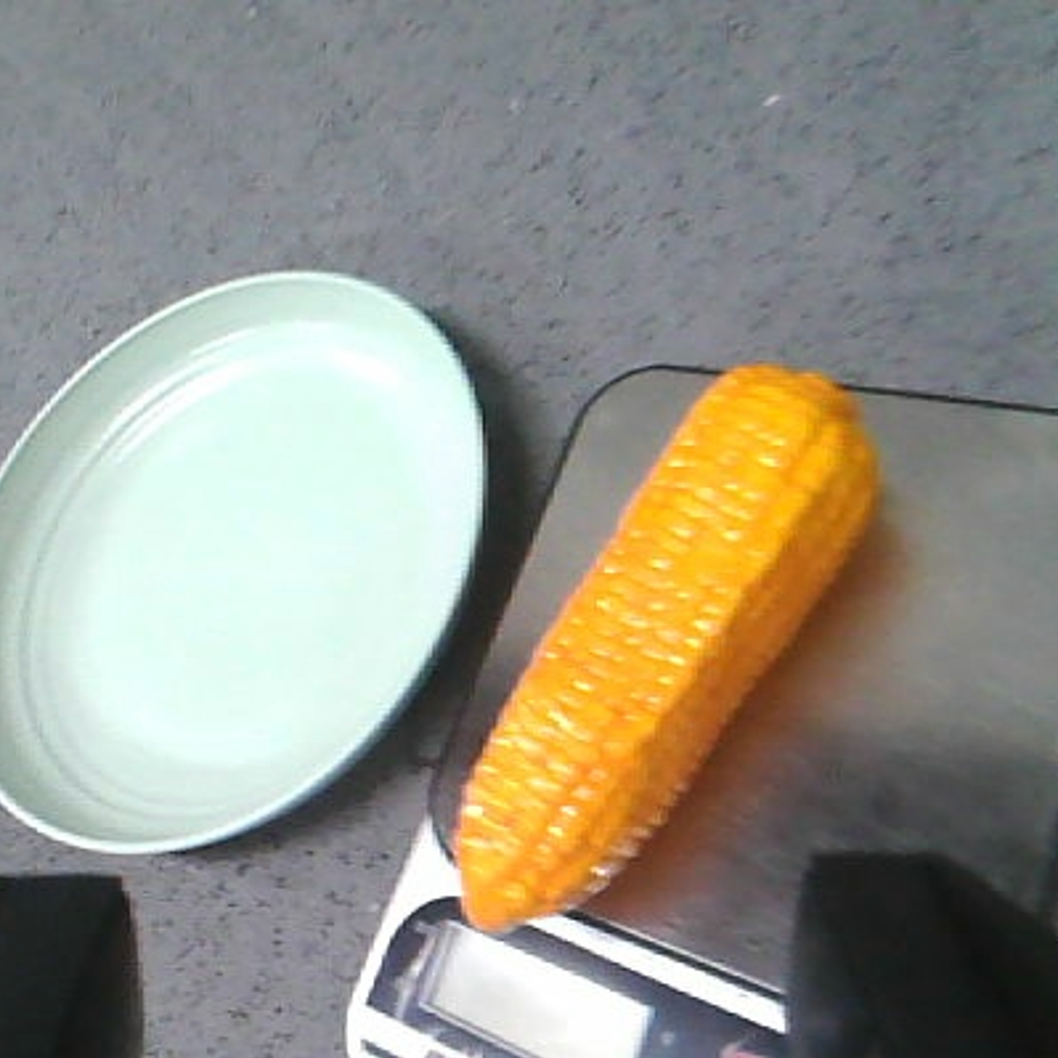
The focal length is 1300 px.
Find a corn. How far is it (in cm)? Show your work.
Position in the image: (754, 502)
Edges: (475, 924), (834, 386)
Size in pixels = √((834 − 475)² + (924 − 386)²) = 647 px
True size ≈ 13.7 cm
Depth = focal length × true size / size in pixels = 1300 × 13.7 / 647 = 27.5 cm
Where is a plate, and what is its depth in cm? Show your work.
Position in the image: (213, 568)
Edges: (30, 826), (404, 301)
Size in pixels = √((404 − 30)² + (826 − 301)²) = 645 px
True size ≈ 19.4 cm
Depth = focal length × true size / size in pixels = 1300 × 19.4 / 645 = 39.1 cm
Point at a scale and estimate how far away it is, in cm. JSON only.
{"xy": [955, 704], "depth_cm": 27.5}
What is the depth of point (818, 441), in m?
0.271
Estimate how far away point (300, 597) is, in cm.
40.6
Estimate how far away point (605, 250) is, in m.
0.418
